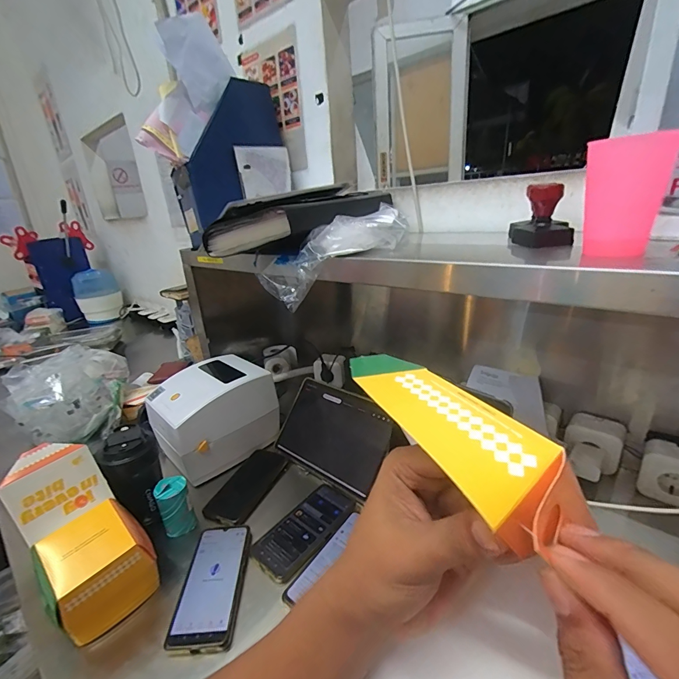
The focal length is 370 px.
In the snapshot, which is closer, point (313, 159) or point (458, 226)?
point (458, 226)

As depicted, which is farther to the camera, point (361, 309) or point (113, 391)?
point (361, 309)

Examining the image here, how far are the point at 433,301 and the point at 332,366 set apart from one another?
311mm

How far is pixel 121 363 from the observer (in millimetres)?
1035

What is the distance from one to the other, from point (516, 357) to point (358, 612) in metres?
0.74

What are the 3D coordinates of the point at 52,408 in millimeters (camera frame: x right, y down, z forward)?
(-661, 159, 822)

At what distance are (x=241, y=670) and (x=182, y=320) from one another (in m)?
1.17

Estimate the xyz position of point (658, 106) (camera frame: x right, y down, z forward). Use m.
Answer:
(0.373, -0.272, 0.452)

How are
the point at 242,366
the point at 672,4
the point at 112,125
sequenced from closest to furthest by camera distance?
the point at 672,4
the point at 242,366
the point at 112,125

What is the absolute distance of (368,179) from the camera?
98.4 cm

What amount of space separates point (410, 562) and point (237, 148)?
2.916 ft

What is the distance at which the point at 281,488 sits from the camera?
26.87 inches

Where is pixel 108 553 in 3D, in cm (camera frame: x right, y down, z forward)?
(-29.0, 26.8, 44.6)

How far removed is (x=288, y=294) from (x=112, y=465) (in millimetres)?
383

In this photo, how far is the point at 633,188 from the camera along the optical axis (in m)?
0.39

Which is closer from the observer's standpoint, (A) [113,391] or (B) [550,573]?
(B) [550,573]

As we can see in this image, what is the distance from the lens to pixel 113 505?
0.50m

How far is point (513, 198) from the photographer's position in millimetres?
671

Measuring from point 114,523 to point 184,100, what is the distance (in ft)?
2.66

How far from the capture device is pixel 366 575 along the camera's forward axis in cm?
20.1

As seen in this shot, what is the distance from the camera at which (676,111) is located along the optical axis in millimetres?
443

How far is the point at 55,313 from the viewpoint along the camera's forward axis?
1866 millimetres

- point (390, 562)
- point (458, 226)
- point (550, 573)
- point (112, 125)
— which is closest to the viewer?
point (550, 573)
